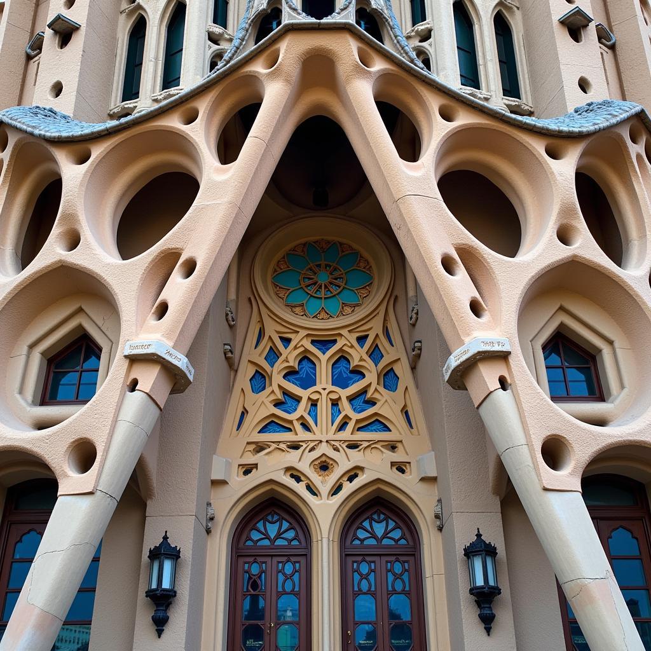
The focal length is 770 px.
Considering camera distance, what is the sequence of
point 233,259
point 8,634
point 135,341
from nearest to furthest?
point 8,634
point 135,341
point 233,259

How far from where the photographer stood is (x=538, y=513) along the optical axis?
7414 millimetres

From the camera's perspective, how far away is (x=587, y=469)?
8945 millimetres

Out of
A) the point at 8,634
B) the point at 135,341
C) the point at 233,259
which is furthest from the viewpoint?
the point at 233,259

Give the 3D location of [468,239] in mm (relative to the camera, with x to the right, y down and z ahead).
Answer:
(1639, -982, 8805)

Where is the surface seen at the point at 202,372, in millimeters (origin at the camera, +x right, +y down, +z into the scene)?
(-1577, 599, 9828)

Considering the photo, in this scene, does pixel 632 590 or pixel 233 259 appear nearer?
pixel 632 590

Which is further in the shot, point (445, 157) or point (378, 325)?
point (378, 325)

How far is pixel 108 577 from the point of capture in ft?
30.0

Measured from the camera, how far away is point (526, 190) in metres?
9.67

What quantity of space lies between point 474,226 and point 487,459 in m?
3.27

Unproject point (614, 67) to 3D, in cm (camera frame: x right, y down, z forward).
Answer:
(480, -429, 1273)

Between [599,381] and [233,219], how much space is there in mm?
4942

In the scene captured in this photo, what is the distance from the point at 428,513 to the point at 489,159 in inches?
183

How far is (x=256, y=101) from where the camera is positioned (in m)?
10.1

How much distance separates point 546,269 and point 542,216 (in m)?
0.89

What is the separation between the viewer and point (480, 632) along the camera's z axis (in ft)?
27.8

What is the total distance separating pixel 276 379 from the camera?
11.3 m

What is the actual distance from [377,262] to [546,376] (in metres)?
3.83

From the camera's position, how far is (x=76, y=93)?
11477 millimetres

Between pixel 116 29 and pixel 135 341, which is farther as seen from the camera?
pixel 116 29

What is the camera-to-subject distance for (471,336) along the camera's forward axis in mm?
8148

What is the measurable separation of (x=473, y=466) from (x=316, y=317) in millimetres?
3722
